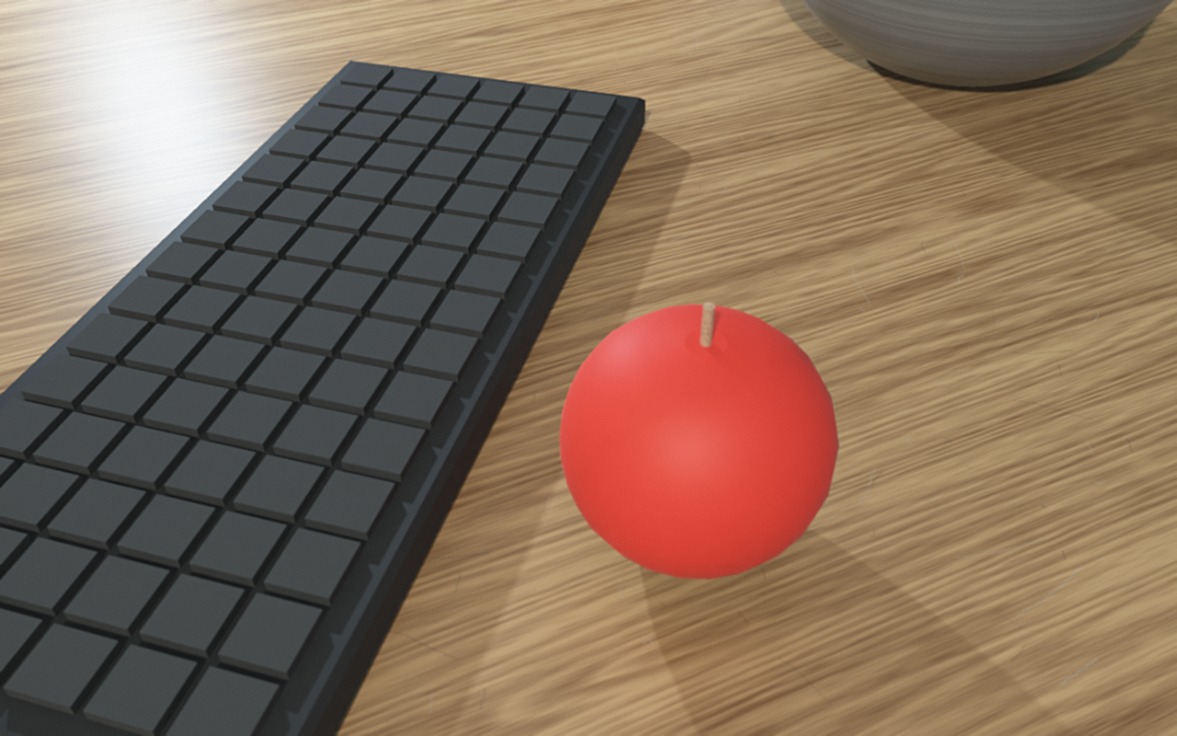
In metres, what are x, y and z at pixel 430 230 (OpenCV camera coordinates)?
(-0.051, -0.045, 0.329)

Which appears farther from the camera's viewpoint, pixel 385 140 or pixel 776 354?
pixel 385 140

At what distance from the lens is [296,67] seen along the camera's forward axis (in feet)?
1.499

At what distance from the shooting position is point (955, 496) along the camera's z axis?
26.6 centimetres

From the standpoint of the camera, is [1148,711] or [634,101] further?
[634,101]

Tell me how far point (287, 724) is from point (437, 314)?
12.8cm

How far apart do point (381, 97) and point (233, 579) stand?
0.229 meters

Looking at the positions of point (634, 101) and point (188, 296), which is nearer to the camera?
point (188, 296)

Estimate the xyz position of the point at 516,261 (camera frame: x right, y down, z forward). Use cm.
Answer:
(-2.2, -3.3, 31.6)

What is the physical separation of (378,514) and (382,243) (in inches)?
4.42

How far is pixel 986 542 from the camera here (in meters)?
0.255

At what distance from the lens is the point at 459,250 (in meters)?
0.324

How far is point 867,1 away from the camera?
1.282 ft

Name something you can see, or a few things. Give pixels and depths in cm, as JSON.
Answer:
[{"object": "keyboard", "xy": [286, 407], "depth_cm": 26.8}]

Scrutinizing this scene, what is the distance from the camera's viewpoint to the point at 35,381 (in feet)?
0.908

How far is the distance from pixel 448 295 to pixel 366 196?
0.065 metres

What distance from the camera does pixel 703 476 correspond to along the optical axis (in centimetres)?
20.9

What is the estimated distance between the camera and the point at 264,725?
0.204 meters
